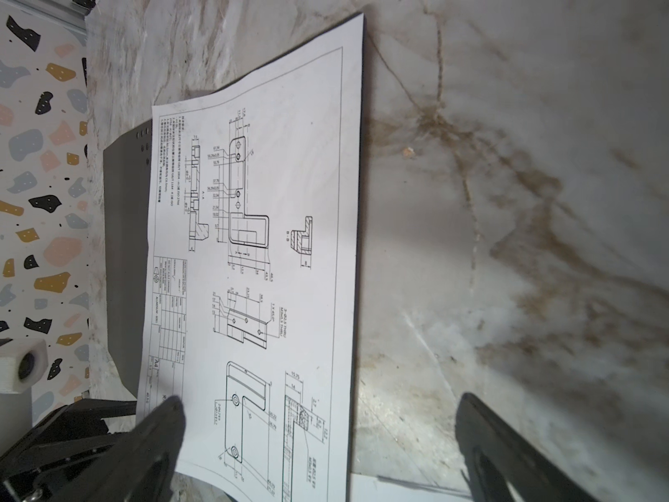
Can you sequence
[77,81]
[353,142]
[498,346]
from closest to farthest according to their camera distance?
[498,346]
[353,142]
[77,81]

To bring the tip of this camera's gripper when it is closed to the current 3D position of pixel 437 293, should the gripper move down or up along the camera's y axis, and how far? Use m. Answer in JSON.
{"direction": "up", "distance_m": 0.033}

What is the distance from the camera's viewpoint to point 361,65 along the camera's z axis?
0.134 metres

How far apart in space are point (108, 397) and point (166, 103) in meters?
0.485

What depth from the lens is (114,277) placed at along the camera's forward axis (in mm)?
402

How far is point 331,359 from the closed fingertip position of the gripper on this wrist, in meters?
0.059

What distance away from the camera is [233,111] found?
0.653 ft

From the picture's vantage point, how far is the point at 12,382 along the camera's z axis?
0.615ft

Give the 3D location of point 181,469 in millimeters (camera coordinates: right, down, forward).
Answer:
(-158, 210, 283)

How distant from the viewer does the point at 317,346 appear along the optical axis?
159 mm

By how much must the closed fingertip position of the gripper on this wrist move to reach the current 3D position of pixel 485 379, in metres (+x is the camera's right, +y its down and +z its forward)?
(0.063, -0.004, 0.015)

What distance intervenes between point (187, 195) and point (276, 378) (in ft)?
0.554

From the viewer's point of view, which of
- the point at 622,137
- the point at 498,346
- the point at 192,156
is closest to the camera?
the point at 622,137

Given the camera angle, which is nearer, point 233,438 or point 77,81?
point 233,438

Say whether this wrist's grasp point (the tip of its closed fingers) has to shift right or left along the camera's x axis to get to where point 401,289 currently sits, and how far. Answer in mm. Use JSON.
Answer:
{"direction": "right", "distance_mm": 35}

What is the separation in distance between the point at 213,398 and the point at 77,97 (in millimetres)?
626

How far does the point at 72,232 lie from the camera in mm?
551

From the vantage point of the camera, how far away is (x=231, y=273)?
0.209 meters

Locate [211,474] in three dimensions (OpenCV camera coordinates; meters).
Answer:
(-0.109, 0.185, 0.244)

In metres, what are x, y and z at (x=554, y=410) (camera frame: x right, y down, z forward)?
(0.073, 0.050, 0.098)

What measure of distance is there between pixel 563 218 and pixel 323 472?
0.165m

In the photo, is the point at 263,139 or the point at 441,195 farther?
the point at 263,139

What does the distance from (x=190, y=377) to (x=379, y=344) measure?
0.209 m

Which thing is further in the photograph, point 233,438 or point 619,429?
point 233,438

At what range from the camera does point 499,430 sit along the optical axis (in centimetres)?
7.7

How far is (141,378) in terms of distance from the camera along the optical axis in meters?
0.332

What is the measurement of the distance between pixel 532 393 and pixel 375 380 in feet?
0.208
